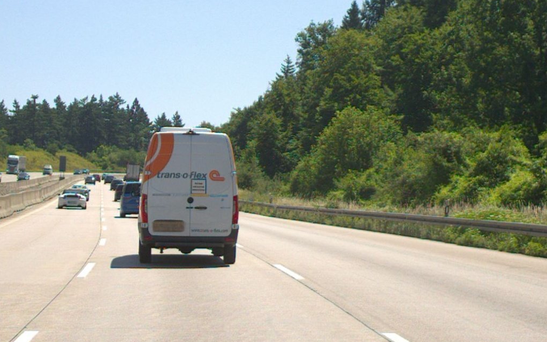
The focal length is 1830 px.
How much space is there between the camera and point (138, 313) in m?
22.3

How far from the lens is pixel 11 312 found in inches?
865

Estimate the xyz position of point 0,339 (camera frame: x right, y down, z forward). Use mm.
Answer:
(-2725, 1668, 18210)

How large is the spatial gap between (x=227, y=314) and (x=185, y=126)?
643 inches

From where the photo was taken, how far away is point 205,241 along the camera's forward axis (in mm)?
34463

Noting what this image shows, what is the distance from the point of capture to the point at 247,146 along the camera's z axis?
34.7 m

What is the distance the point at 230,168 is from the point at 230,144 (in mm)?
459

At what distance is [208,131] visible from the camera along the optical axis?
3461cm

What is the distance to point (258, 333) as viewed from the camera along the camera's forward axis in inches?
765

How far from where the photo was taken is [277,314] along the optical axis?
22227mm

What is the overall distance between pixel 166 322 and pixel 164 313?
5.70ft

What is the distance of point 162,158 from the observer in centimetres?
3446

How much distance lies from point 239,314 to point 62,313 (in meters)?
2.15

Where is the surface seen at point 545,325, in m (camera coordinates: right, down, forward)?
(3.11, 1.76, 21.09)

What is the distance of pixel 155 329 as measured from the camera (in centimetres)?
1949

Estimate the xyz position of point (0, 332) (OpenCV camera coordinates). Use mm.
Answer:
(-2877, 1691, 19271)

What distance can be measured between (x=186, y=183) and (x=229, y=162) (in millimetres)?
915
